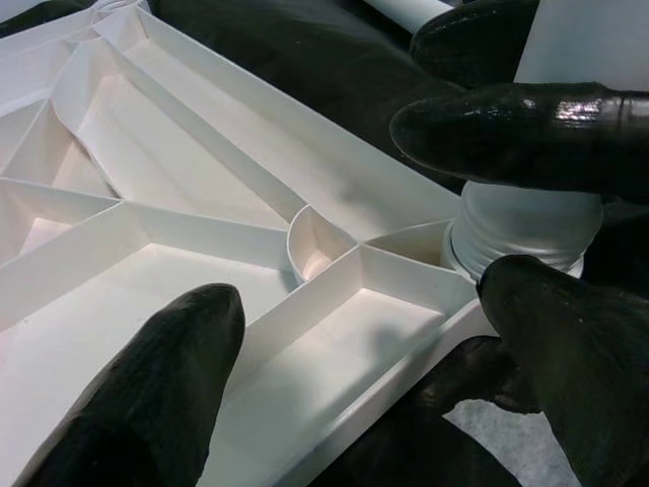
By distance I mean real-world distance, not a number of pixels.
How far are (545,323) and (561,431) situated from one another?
0.74 inches

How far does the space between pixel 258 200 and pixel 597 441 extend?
0.193m

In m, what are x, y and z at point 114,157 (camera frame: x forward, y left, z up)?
(0.264, 0.142, 0.055)

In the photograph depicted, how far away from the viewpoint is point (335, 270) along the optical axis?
170 mm

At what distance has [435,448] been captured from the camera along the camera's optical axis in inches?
5.82

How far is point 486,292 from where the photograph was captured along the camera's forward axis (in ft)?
0.322

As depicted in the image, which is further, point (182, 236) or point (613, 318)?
point (182, 236)

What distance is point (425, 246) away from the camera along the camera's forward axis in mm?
182

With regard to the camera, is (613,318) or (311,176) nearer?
(613,318)

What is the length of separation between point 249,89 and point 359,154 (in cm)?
9.6

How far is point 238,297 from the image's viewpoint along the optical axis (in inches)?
3.78

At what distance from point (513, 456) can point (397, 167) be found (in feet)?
0.432

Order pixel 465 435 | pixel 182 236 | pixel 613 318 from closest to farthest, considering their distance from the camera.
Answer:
pixel 613 318 < pixel 465 435 < pixel 182 236

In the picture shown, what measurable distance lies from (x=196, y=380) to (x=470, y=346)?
124 millimetres

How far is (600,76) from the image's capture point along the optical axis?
87 mm

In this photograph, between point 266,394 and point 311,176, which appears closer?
point 266,394

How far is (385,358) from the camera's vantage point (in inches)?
6.05

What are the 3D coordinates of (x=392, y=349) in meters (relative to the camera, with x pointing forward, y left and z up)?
(0.156, -0.023, -0.041)

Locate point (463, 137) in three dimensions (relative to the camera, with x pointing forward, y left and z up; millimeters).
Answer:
(92, -30, 24)

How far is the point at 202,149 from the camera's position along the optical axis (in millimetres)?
260

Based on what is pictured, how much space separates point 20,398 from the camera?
165 mm

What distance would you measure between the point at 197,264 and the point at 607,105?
0.176 meters

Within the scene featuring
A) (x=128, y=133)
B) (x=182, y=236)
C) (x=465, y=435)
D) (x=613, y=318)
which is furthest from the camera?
(x=128, y=133)
